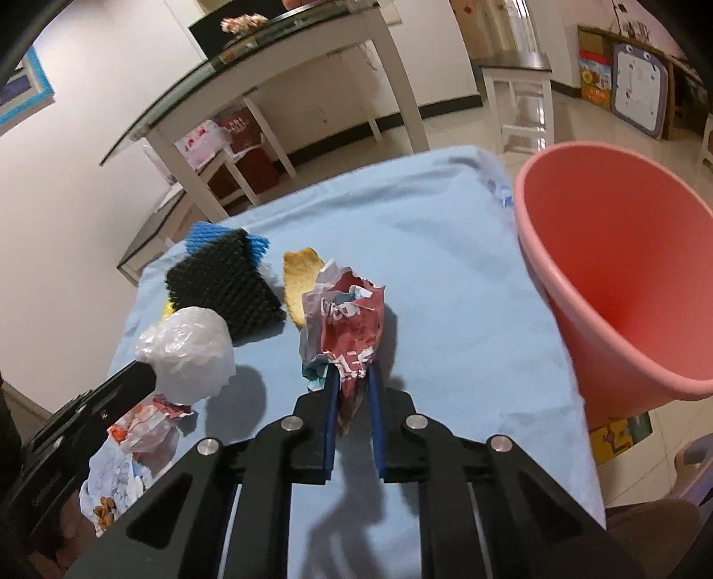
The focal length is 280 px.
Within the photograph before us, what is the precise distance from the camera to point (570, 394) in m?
0.09

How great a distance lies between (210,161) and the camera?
3.730ft

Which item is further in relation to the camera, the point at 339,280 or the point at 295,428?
the point at 339,280

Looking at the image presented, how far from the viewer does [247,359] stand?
19.4 cm

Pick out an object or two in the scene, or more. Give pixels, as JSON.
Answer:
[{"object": "pink basin", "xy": [624, 276]}]

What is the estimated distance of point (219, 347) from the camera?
0.450ft

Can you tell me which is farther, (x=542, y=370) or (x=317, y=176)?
(x=317, y=176)

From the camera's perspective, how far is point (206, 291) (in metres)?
0.19

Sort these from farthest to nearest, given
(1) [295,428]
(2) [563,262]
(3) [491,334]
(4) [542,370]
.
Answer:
1. (2) [563,262]
2. (3) [491,334]
3. (4) [542,370]
4. (1) [295,428]

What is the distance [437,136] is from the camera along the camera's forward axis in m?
1.32

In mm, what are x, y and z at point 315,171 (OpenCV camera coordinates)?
(-243, -806, 1549)

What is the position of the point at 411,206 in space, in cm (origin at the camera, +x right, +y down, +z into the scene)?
(4.8, -8.0, 21.7)

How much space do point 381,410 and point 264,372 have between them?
0.12 metres

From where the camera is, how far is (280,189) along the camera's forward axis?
5.188 ft

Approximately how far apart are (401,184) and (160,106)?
579 millimetres

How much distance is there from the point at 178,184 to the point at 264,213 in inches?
50.85

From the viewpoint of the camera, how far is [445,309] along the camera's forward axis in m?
0.15

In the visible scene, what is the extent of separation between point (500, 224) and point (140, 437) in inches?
12.26
